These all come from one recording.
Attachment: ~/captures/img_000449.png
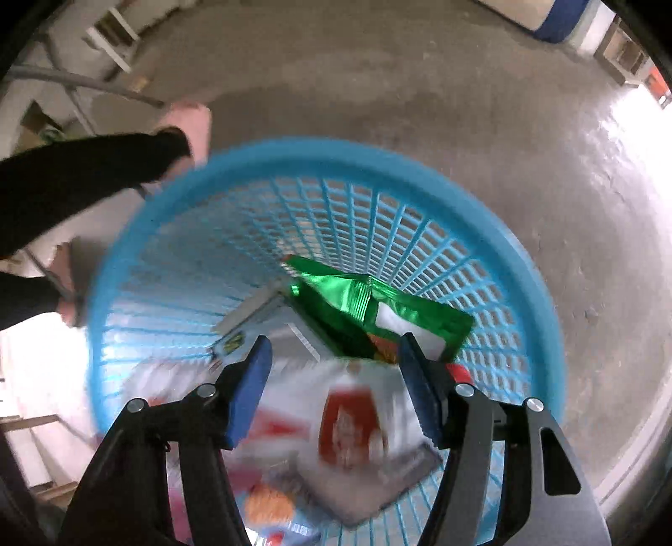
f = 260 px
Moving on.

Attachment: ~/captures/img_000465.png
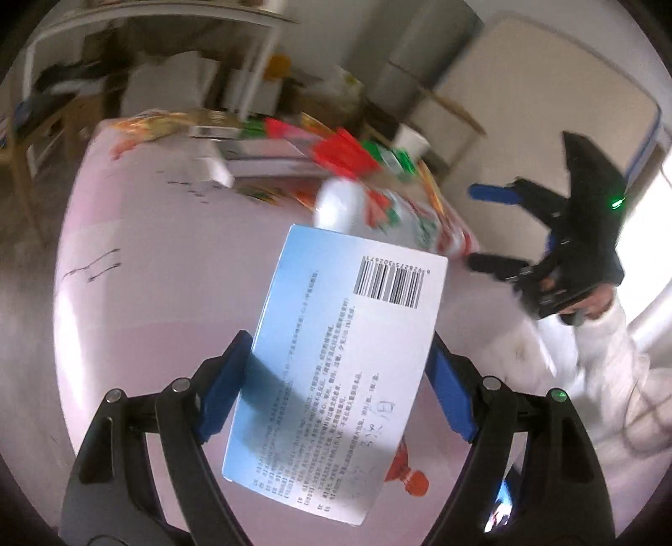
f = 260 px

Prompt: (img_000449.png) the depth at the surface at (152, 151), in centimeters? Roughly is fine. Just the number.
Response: 26

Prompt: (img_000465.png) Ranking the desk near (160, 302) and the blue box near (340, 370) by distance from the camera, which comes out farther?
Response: desk

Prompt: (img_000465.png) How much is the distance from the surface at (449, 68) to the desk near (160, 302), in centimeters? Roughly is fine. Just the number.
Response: 223

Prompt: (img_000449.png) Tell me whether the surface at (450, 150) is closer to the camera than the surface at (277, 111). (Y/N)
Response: Y.

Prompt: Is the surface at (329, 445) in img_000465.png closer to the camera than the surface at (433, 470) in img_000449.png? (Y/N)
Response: Y.

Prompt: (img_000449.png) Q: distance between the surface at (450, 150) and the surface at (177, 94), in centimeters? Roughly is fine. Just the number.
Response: 64

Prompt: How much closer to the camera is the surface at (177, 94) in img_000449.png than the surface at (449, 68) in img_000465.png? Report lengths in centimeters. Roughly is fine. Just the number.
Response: 96

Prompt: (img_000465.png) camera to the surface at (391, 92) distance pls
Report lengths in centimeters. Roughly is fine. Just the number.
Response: 161

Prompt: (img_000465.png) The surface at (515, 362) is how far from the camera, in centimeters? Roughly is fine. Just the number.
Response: 31

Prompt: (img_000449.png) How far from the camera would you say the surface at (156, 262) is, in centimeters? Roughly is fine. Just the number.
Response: 14

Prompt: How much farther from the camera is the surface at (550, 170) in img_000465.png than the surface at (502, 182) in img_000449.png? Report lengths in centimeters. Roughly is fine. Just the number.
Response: 72

